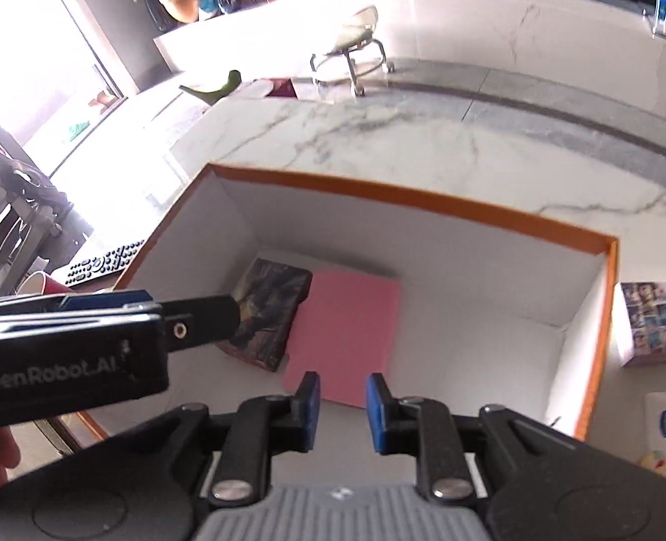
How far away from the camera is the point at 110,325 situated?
9.0cm

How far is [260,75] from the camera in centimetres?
160.2

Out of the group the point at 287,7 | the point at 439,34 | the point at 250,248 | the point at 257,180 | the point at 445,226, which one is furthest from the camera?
the point at 287,7

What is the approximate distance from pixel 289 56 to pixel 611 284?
5.927ft

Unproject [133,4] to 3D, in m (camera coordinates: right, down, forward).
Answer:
(-1.289, -1.736, 1.700)

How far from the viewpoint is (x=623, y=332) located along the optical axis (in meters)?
0.21

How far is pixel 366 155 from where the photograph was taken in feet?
1.35

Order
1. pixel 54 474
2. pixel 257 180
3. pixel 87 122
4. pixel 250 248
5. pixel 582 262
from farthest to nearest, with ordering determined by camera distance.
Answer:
1. pixel 87 122
2. pixel 250 248
3. pixel 257 180
4. pixel 582 262
5. pixel 54 474

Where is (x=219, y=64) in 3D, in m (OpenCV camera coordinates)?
(-0.647, -1.182, 1.844)

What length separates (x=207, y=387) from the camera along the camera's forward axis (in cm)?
29.6

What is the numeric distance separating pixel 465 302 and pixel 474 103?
1036 mm

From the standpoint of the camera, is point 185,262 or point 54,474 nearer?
point 54,474

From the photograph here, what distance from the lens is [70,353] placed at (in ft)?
0.26

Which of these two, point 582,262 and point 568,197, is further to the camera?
point 568,197

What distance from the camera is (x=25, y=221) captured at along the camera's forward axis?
4.259 feet

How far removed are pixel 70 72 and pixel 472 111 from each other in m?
3.34

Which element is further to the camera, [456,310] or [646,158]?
[646,158]

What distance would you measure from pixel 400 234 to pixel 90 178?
1994mm

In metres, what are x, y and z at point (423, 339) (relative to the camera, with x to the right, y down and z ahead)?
(0.067, 0.051, 0.271)

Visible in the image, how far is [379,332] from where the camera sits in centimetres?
26.9

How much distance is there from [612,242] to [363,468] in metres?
0.21

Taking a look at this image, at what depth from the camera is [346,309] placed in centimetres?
28.1

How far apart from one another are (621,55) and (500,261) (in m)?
1.23
